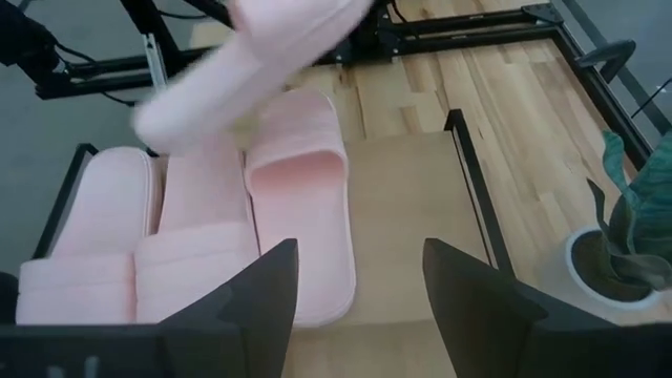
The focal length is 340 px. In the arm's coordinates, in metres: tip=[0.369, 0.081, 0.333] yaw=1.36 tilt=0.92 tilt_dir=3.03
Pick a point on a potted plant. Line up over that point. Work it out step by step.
Potted plant: at (641, 235)
Going straight down, the gripper lands at: (377, 350)
Offset right in the image: about 0.239 m
Offset up in the image: about 0.082 m
Image right, in the arm's axes = (cos(yaw), sin(yaw)) = (cos(1.36), sin(1.36)) = (0.209, 0.978)
Image up, in the arm's axes = (-sin(yaw), cos(yaw)) = (-0.978, 0.209)
Move = offset right * image right + offset up * image up = 0.239 * (0.209, 0.978) + 0.082 * (-0.978, 0.209) = (-0.030, 0.251) m
New position = tip + move = (0.369, 0.081) + (-0.030, 0.251) = (0.339, 0.332) m
Distance to move = sqrt((-0.030)^2 + 0.251^2) = 0.253 m
Lined up before moving (within 0.02 m)? 0.253 >= 0.02, so no
